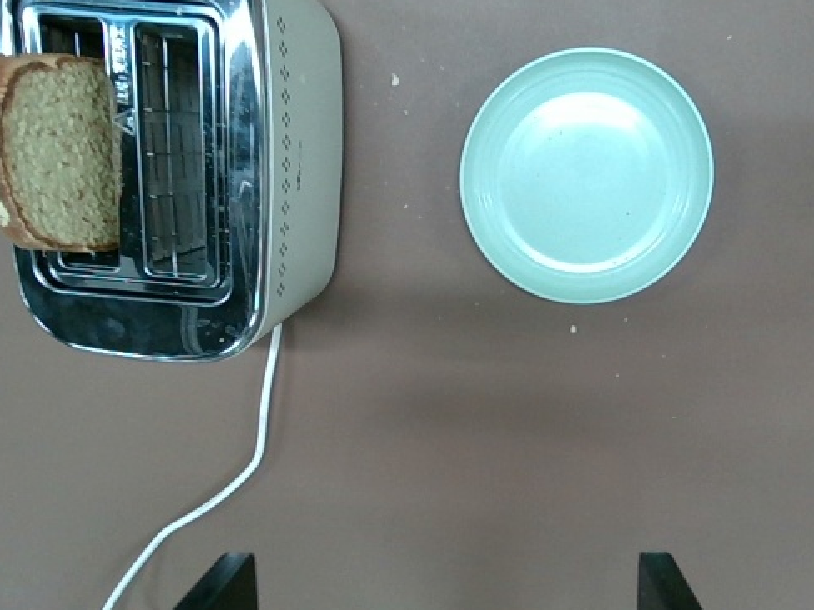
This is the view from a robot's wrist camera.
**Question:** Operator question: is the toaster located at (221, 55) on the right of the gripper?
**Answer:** no

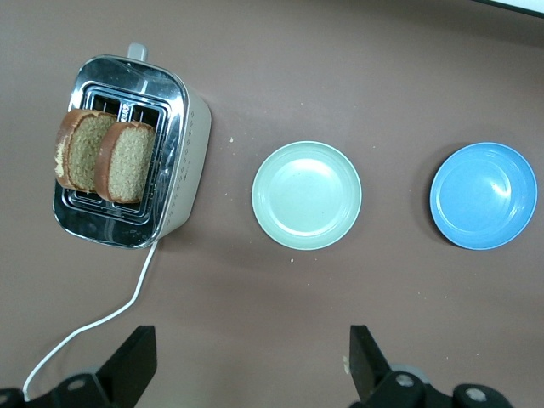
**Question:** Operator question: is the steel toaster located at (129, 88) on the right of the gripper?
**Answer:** no

